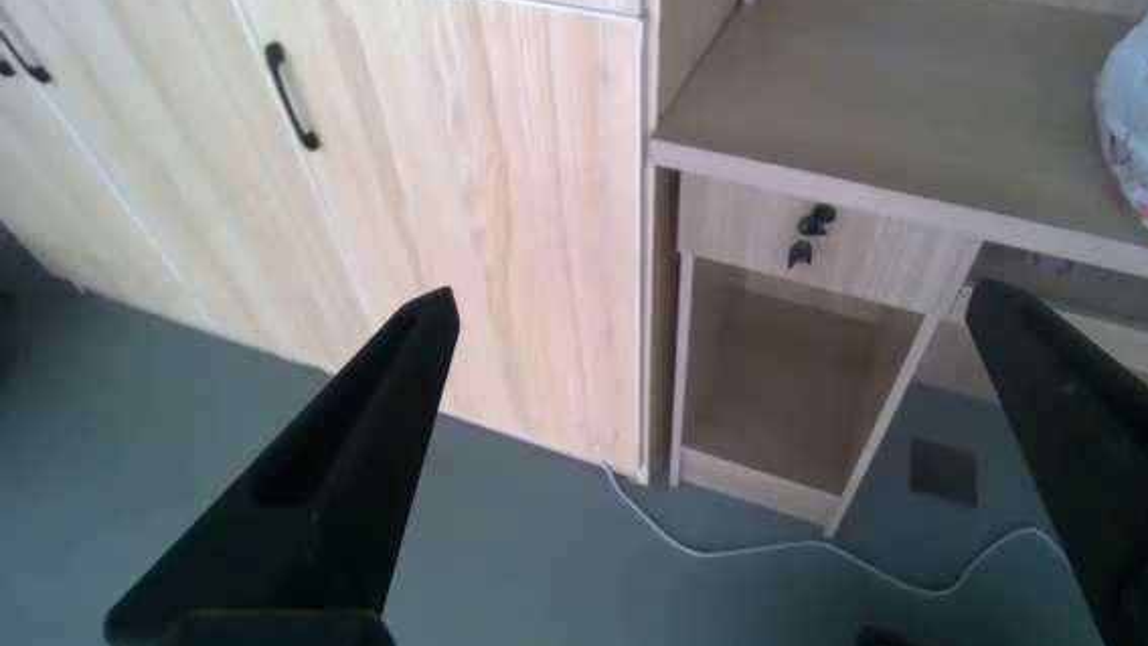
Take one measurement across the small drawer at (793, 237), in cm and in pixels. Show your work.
True size: about 26.3 cm
Edges: (681, 210), (962, 279)
Size in the image = sqrt((962 - 681)^2 + (279 - 210)^2) = 289 px
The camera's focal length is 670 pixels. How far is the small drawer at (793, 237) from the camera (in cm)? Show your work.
Depth = focal length * true size / size in the image = 670 * 26.3 / 289 = 61.0 cm
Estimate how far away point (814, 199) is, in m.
0.570
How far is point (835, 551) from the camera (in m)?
0.984
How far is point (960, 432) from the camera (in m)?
1.104
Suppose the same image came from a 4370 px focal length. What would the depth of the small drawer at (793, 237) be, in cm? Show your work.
Depth = focal length * true size / size in the image = 4370 * 26.3 / 289 = 397.7 cm
